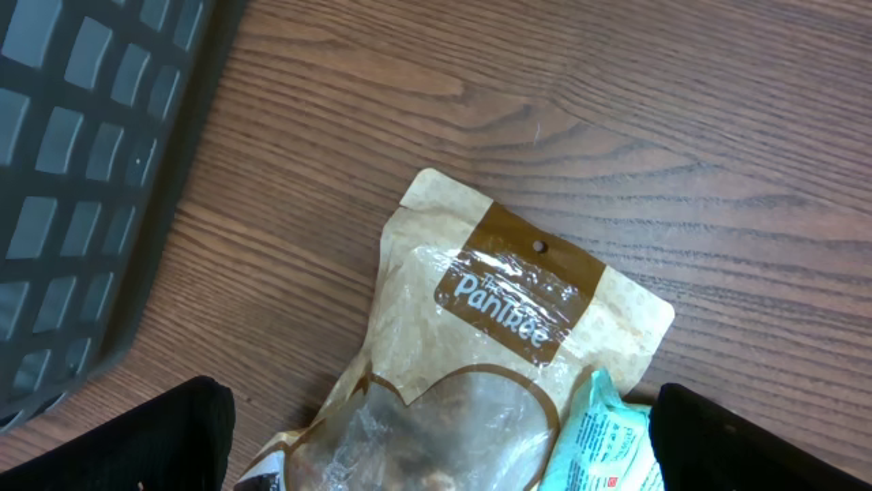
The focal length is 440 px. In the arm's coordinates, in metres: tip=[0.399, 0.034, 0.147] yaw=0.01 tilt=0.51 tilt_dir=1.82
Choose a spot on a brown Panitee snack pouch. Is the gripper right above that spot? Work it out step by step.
Brown Panitee snack pouch: at (507, 314)
Going straight down, the gripper lands at: (468, 324)
Gap right in the picture ~ 0.019 m
Gap up in the picture ~ 0.006 m
Picture right, in the arm's axes = (cos(yaw), sin(yaw)) = (cos(0.01), sin(0.01)) = (1.000, 0.010)
Picture up, in the arm's axes = (-sin(yaw), cos(yaw)) = (-0.010, 1.000)
Move = gap right * picture right + gap up * picture up = 0.019 * (1.000, 0.010) + 0.006 * (-0.010, 1.000) = (0.019, 0.006) m
Target = tip + move = (0.399, 0.034) + (0.019, 0.006) = (0.418, 0.040) m
Length of the move = sqrt(0.019**2 + 0.006**2) = 0.01992 m
Lined up (within 0.02 m)? 0.01992 < 0.02, so yes
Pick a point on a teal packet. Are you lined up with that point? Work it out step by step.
Teal packet: at (604, 458)
Going straight down, the gripper lands at: (468, 324)
Gap right in the picture ~ 0.064 m
Gap up in the picture ~ -0.060 m
Picture right, in the arm's axes = (cos(yaw), sin(yaw)) = (cos(0.01), sin(0.01)) = (1.000, 0.010)
Picture up, in the arm's axes = (-sin(yaw), cos(yaw)) = (-0.010, 1.000)
Move = gap right * picture right + gap up * picture up = 0.064 * (1.000, 0.010) + (-0.060) * (-0.010, 1.000) = (0.065, -0.059) m
Target = tip + move = (0.399, 0.034) + (0.065, -0.059) = (0.464, -0.025) m
Length of the move = sqrt(0.065**2 + (-0.059)**2) = 0.088 m
Lined up (within 0.02 m)? 0.088 >= 0.02, so no
